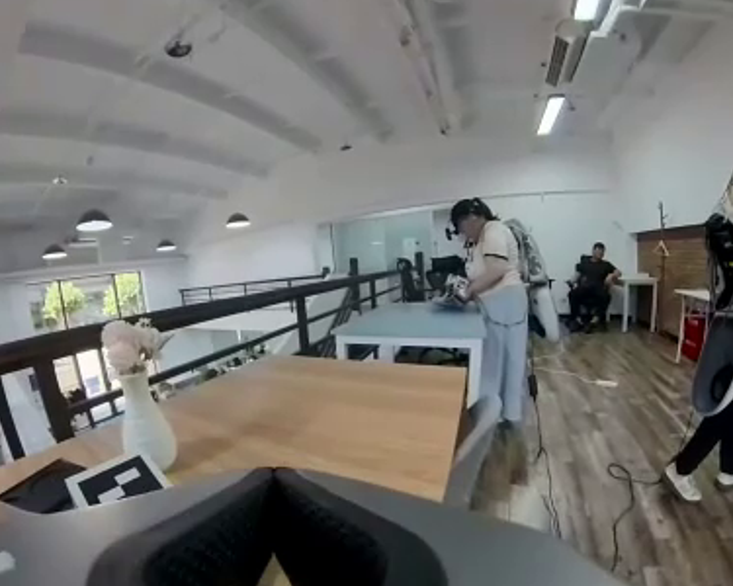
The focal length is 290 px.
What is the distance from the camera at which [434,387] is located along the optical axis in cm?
82.5

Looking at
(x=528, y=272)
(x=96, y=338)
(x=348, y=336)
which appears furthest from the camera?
(x=528, y=272)

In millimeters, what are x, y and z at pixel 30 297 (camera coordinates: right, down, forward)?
(-6676, -75, 3506)

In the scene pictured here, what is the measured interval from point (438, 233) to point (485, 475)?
556.0 centimetres

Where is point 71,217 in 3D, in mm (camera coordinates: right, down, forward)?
(-6245, -1892, 4317)

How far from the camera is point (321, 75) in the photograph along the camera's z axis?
335.6cm

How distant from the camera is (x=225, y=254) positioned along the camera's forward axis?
6206mm

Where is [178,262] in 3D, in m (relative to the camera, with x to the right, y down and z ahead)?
(-4.276, -0.793, 5.912)

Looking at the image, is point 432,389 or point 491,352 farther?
point 491,352

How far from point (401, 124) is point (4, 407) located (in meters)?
6.179

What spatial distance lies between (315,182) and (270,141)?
1.438 m

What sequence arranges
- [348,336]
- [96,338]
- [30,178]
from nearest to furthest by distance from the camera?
1. [96,338]
2. [348,336]
3. [30,178]

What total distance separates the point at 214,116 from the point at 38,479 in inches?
193.29

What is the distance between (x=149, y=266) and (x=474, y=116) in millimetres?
7220

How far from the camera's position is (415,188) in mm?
5867

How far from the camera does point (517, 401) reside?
1.918m

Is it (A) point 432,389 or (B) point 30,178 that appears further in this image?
(B) point 30,178

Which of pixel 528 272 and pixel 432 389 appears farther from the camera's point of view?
pixel 528 272

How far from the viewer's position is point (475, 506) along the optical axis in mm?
1269

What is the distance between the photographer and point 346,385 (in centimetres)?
86.3

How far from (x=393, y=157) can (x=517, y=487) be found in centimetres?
576.6

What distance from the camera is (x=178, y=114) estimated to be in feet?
11.085

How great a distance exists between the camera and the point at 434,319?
1.917 meters
